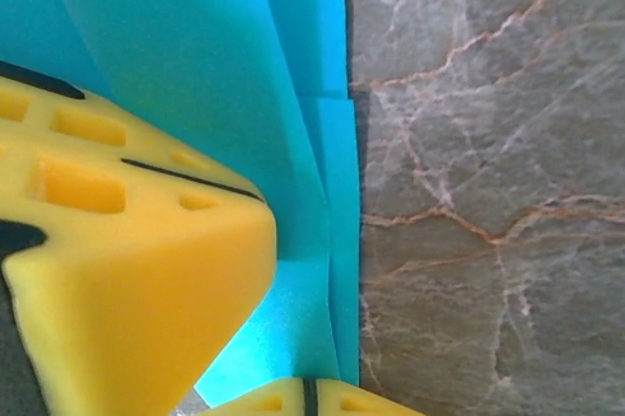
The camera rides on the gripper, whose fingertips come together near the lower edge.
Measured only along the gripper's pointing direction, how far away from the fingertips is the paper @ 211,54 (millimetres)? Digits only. 5
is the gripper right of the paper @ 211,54 yep
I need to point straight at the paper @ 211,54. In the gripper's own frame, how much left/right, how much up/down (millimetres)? left: 16; up: 62
